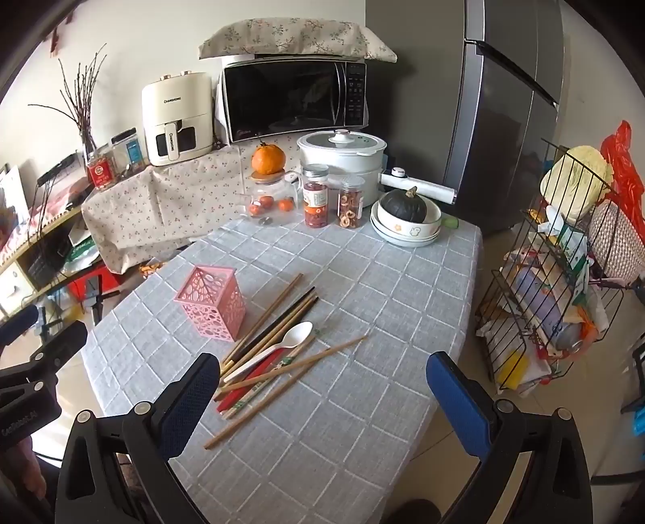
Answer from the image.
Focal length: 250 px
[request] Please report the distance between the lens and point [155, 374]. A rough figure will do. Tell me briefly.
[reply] The z-distance from the camera to point [155, 374] is 321 mm.
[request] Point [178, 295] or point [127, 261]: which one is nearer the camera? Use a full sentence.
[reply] Comparing point [178, 295] and point [127, 261], the smaller distance from the camera belongs to point [178, 295].
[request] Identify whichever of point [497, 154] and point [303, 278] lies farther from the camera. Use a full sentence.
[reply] In terms of distance to the camera, between point [497, 154] and point [303, 278] the larger belongs to point [497, 154].
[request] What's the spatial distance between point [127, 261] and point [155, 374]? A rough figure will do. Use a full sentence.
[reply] The real-world distance between point [127, 261] and point [155, 374] is approximately 584 mm.
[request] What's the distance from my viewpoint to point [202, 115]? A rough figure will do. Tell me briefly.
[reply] In camera coordinates, point [202, 115] has a depth of 556 mm.
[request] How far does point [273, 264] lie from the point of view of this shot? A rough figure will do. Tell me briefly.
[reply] Point [273, 264] has a depth from the camera of 500 mm.
